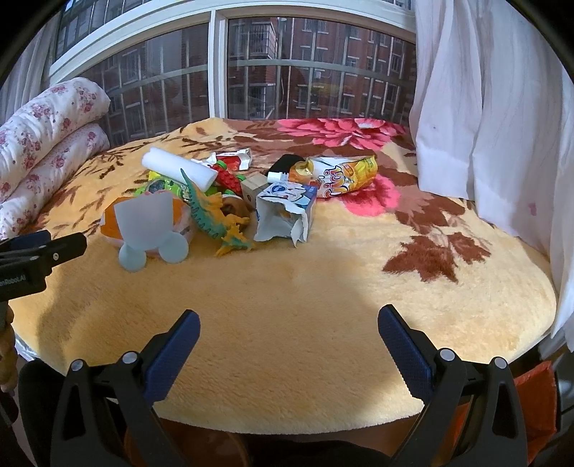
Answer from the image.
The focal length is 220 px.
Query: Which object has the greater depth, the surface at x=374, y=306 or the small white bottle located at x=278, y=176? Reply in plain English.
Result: Looking at the surface at x=374, y=306 and the small white bottle located at x=278, y=176, the one further back is the small white bottle located at x=278, y=176.
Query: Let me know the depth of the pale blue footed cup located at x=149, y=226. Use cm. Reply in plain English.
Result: Measured from the camera, the pale blue footed cup located at x=149, y=226 is 18.4 centimeters away.
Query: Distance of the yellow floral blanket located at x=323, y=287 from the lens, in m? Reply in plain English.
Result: The yellow floral blanket located at x=323, y=287 has a depth from the camera of 0.190 meters.
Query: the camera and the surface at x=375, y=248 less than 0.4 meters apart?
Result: Yes.
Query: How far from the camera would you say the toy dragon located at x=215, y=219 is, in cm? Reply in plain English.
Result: Relative to the camera, the toy dragon located at x=215, y=219 sits at a depth of 21.6 centimeters.
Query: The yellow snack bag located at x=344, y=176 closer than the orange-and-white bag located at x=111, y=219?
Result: No.
